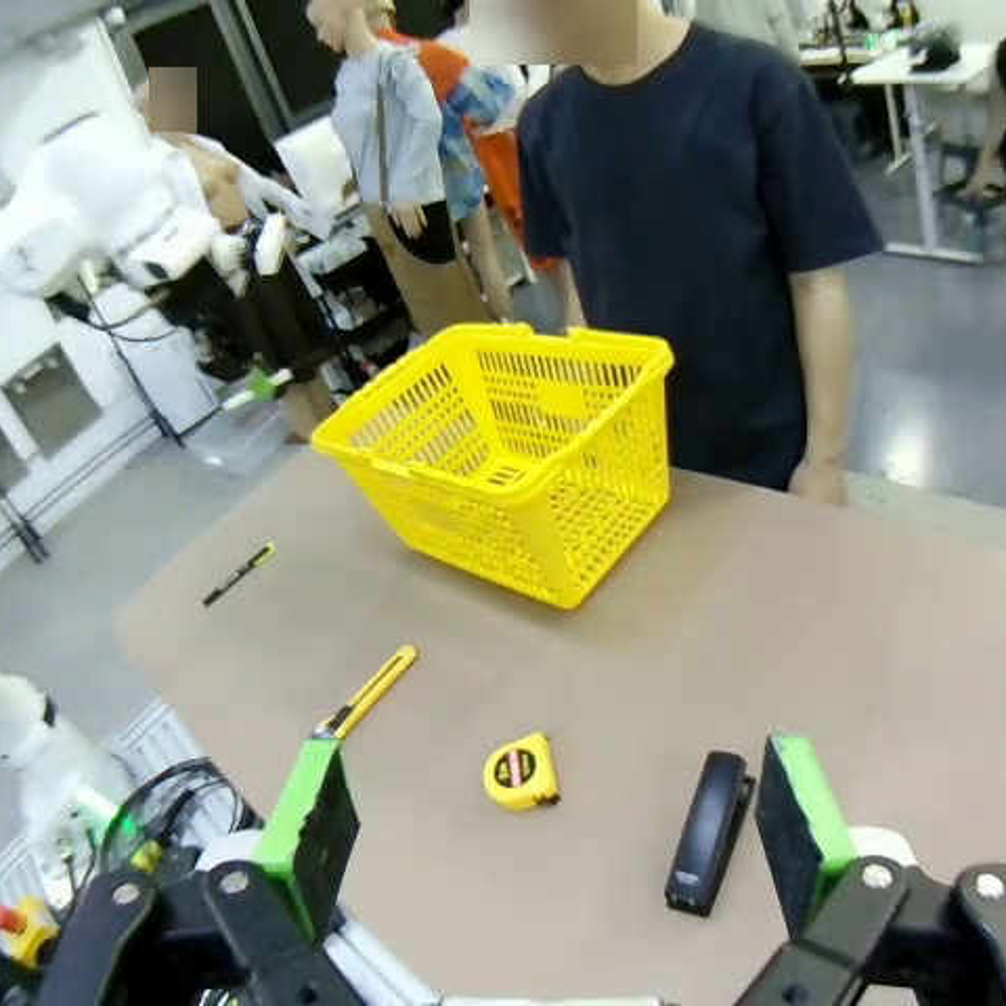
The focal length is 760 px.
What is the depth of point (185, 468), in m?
3.548
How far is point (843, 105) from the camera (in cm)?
405.4
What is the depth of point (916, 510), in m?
1.983
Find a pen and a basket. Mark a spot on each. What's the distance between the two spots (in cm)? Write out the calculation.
Pen: at (265, 554), depth: about 104.1 cm
Basket: at (508, 445), depth: about 99.5 cm
Gap in the image plane: about 38.3 cm
Depth gap = 104.1 - 99.5 = 4.6 cm
Distance = sqrt(gap in the image plane^2 + depth gap^2) = sqrt(38.3^2 + 4.6^2) = 38.6 cm
